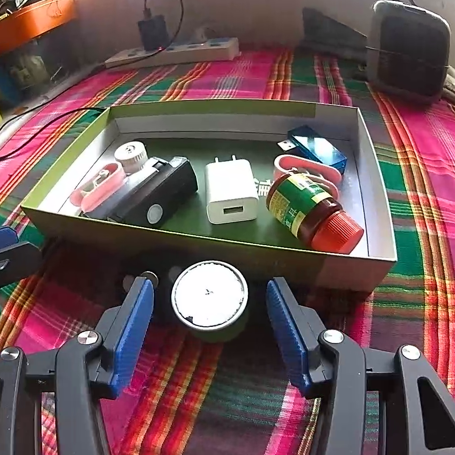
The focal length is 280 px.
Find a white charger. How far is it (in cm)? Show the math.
Pixel: (231, 194)
Edge pixels: (206, 192), (256, 186)
Size in the image = √((256 - 206)² + (192 - 186)²) = 50 px
Real size ≈ 3.1 cm
Depth = focal length × real size / size in the image = 280 × 3.1 / 50 = 17.4 cm
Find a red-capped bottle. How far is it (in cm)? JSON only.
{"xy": [311, 206], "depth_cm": 14.0}
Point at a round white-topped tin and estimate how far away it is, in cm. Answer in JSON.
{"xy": [209, 298], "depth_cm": 11.6}
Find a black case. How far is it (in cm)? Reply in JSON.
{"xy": [155, 192], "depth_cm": 17.2}
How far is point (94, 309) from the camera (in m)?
0.152
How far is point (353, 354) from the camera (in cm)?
6.4
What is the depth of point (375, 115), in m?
0.252
